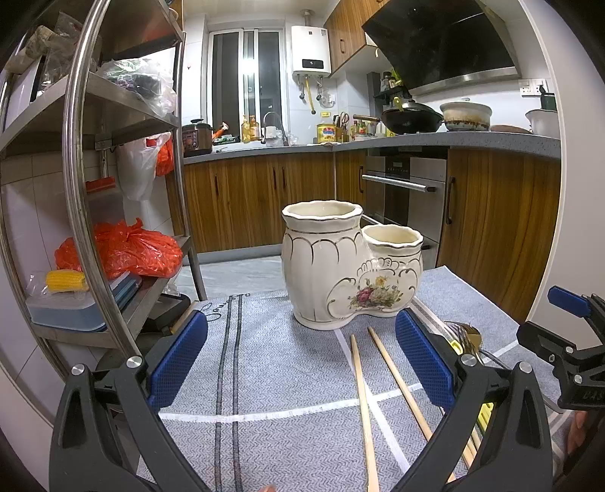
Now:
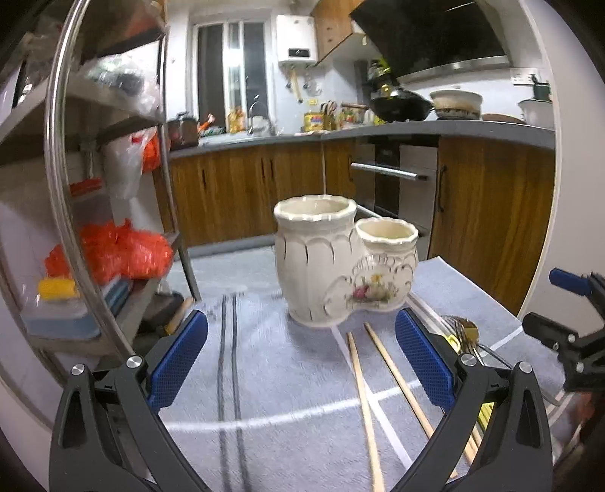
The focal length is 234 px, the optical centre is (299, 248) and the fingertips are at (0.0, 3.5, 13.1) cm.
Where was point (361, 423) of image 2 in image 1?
[359, 423]
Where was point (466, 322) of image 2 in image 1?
[469, 328]
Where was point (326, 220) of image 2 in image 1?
[332, 220]
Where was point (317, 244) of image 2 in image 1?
[323, 245]
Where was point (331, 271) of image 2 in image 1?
[336, 272]
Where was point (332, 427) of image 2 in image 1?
[330, 425]
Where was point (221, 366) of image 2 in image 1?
[223, 361]
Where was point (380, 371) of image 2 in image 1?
[381, 372]
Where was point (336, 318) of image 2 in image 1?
[339, 320]
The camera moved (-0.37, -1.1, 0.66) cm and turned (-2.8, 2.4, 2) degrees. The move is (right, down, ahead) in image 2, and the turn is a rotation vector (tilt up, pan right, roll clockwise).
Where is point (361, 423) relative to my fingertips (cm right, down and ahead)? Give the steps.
Same point in image 1: (359, 423)
Lens distortion: too large to triangulate
Depth ≈ 14.4 cm
Right of the camera ≈ 4.9 cm
Down from the camera ≈ 14.1 cm
Offset = (right, down, depth) - fingertips = (4.9, 14.1, 14.4) - (0.0, 3.5, 13.1) = (4.9, 10.6, 1.3) cm
Would closing now pinch that exact spot? no
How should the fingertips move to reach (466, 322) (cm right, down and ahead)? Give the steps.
Same point in image 1: (469, 328)
Lens distortion: large, but it has little effect on this depth
Without the rotation = (469, 328) rotated by (2.8, -2.4, -2) degrees = (455, 308)
Shift in y = 308 - 322 = -14 px
Pixels from centre = 308 - 248 = 60 px
Depth = (focal length × move down - pixels from centre × move ahead) / shift = (234 × (-1.1) - 60 × 0.66) / (-14) = (-257.4 - 39.6) / (-14) = -297 / (-14) = 21.2 cm
Right of the camera ≈ 19.6 cm
Down from the camera ≈ 8.7 cm
Offset = (right, down, depth) - fingertips = (19.6, 8.7, 21.2) - (0.0, 3.5, 13.1) = (19.6, 5.2, 8.1) cm
Would closing now pinch that exact spot? no
